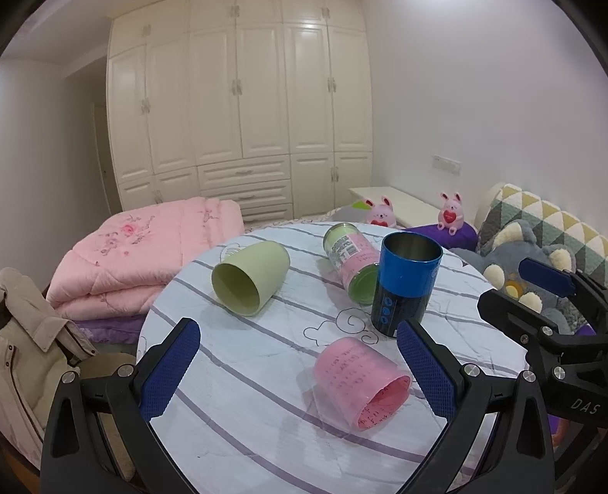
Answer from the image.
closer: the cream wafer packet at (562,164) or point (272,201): not found
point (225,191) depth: 1.94 meters
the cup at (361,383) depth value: 0.15 meters
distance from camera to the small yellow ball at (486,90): not in this picture
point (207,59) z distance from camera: 1.38 meters
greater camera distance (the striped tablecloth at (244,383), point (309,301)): point (309,301)
